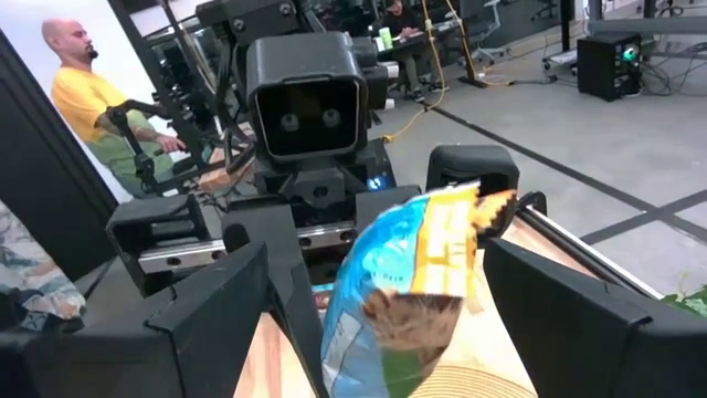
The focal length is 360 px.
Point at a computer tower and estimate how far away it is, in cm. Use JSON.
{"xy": [608, 50], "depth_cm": 287.1}
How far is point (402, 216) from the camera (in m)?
0.074
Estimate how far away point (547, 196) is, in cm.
217.3
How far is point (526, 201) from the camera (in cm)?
74.7
